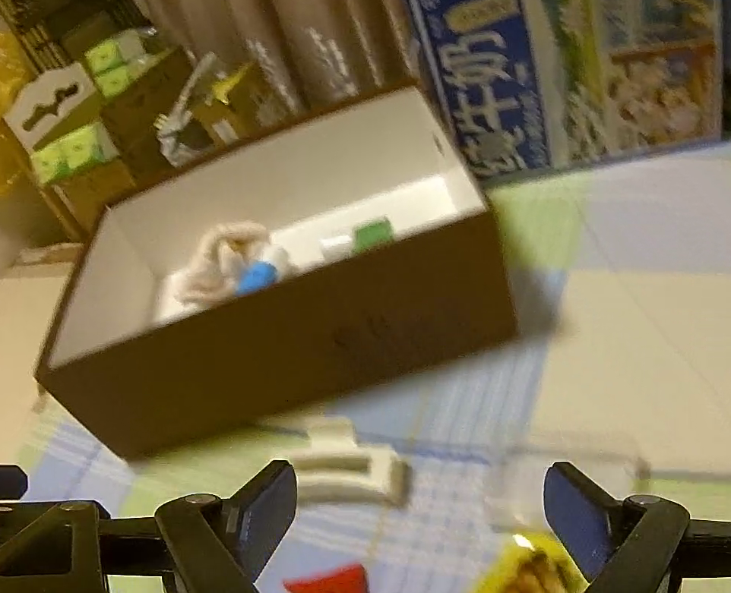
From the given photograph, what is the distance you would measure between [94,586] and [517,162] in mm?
514

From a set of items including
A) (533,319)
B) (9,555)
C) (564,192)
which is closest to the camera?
(9,555)

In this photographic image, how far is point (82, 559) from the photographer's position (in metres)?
0.068

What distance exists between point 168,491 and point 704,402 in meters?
0.388

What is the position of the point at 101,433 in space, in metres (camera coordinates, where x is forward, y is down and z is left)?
(0.408, 0.105, 0.212)

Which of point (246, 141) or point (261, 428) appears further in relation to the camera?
point (246, 141)

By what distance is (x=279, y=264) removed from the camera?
0.526 metres

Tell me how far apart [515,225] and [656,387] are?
20.8 cm

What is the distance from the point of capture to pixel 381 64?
158.8 cm

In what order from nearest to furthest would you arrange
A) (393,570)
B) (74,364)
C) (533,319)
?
(393,570) < (74,364) < (533,319)

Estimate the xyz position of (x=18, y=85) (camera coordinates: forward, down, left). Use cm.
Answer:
(133.2, -61.5, 100.4)

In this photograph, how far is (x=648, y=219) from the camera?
439 mm

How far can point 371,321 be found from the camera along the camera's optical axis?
0.365 m

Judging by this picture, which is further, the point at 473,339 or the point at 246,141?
the point at 246,141

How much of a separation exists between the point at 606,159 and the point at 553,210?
8.8 cm

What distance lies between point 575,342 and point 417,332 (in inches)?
4.39

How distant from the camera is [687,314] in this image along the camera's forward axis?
1.175ft

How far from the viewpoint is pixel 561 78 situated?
1.481ft

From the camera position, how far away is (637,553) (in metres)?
0.069

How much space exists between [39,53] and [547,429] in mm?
1868

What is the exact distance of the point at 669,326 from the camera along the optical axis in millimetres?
357

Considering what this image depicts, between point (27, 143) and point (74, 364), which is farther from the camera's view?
point (27, 143)

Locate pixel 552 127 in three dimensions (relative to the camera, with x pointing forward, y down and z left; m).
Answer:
(0.487, -0.157, -0.168)
